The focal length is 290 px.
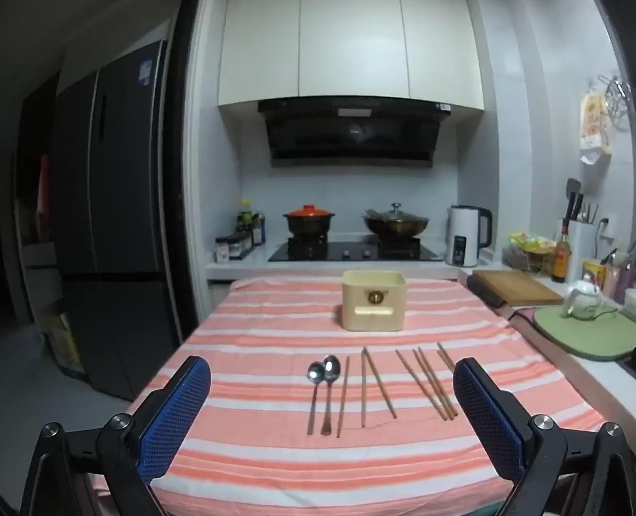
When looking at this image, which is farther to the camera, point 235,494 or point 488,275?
point 488,275

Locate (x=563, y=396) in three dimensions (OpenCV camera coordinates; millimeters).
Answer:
(465, 256, 354)

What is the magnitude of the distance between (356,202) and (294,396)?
1300mm

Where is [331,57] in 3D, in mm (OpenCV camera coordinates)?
(53, -917, 1095)

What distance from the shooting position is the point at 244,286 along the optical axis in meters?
1.06

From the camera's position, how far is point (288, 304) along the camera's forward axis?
2.934 ft

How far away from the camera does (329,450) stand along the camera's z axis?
344 mm

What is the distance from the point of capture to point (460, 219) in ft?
3.42

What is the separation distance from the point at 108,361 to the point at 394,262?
1586 millimetres

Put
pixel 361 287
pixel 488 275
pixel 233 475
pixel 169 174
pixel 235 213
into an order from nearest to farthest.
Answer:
pixel 233 475
pixel 361 287
pixel 488 275
pixel 169 174
pixel 235 213

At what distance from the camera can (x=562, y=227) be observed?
0.81 m

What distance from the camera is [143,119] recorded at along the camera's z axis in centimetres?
95.1

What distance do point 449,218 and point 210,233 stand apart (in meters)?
1.01

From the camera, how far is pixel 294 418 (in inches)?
16.29

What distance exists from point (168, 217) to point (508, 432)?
117.0cm

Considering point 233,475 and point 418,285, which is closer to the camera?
point 233,475

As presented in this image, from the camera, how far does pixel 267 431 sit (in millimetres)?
385

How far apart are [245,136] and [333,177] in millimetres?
574

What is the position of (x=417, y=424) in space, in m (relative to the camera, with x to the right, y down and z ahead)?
(0.154, 0.260, 0.383)

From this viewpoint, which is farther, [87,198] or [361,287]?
[87,198]

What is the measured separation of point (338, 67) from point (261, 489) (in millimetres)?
1428

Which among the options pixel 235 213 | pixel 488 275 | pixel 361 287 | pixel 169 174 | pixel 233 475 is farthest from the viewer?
pixel 235 213

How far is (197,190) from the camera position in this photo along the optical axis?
104.9 cm
